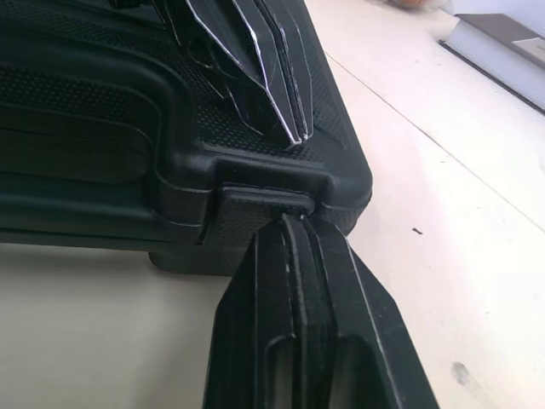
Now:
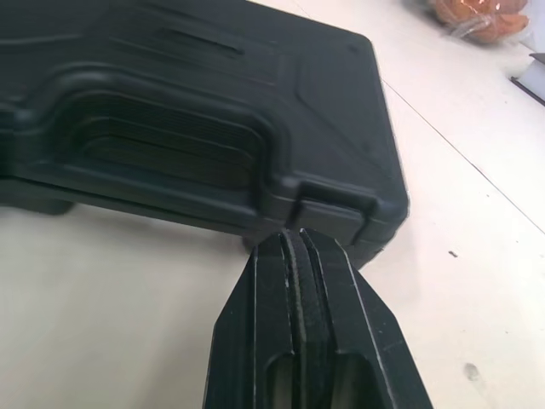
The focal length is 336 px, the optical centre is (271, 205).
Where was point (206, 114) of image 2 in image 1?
[56, 71]
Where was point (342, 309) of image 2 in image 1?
on the gripper
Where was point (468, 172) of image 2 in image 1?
[416, 137]
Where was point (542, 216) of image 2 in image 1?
[493, 177]
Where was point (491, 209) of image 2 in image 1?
[446, 174]
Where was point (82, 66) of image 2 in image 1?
out of view
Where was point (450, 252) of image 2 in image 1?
[413, 229]
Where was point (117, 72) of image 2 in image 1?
out of view
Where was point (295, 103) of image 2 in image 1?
hidden
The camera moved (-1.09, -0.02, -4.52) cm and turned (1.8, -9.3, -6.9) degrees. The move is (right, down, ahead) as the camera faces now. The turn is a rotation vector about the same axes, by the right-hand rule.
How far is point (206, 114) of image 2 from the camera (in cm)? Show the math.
In image 1: (56, 71)
Lens distortion: small
Without the rotation = (56, 71) rotated by (-1.8, 9.3, 6.9) degrees = (143, 74)
Shift in x = 143 - 206 = -63 px
Pixels from centre = 143 - 271 = -128 px
Depth = (focal length × move right - pixels from centre × move ahead) / shift = (336 × (-1.09) - (-128) × (-4.52)) / (-63) = (-366.24 - 578.56) / (-63) = -944.8 / (-63) = 15.0 cm
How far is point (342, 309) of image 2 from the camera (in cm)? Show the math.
In image 1: it moves with the camera, so can't triangulate
Estimated depth ≈ 6.1 cm
